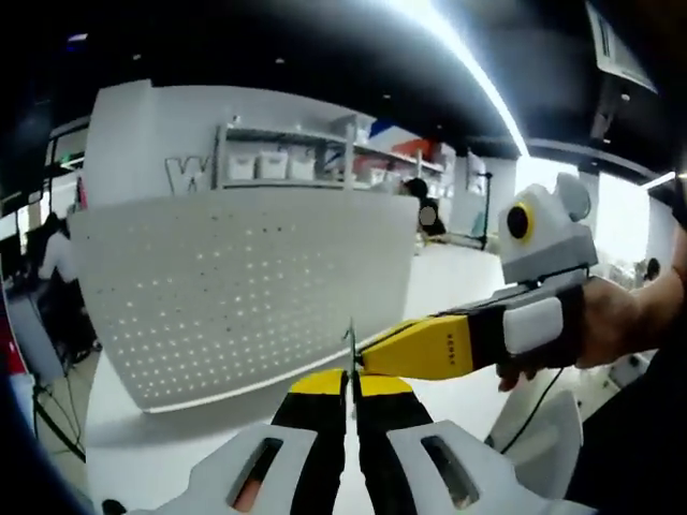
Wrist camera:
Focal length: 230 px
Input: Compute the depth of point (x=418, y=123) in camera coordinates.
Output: Approximately 349.4 cm.
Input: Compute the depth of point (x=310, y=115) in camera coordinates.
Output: Approximately 269.6 cm.
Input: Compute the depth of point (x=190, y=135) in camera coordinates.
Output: Approximately 186.4 cm.
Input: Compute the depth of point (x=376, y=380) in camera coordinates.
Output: Approximately 9.3 cm.
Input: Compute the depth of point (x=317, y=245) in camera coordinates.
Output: Approximately 40.0 cm.
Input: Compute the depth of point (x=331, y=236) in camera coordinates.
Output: Approximately 41.5 cm.
